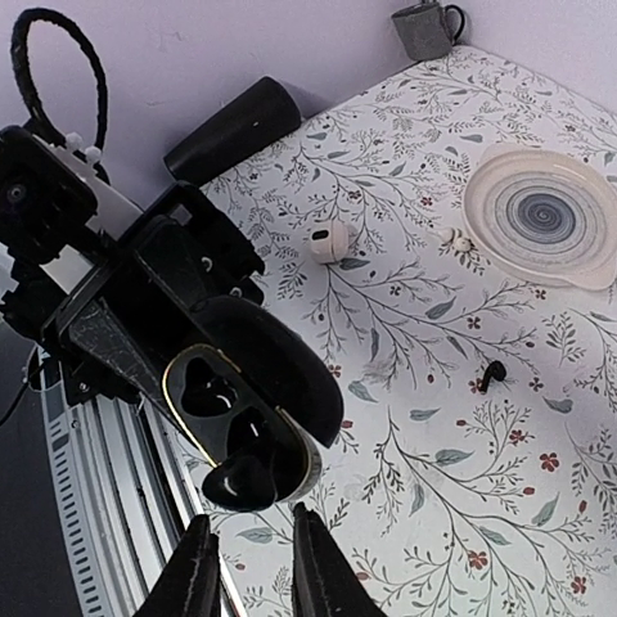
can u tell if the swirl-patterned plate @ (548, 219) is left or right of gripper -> right
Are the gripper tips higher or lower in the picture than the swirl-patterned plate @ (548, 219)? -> lower
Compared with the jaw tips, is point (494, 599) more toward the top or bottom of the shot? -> bottom
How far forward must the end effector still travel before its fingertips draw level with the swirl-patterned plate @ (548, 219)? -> 31.7 cm
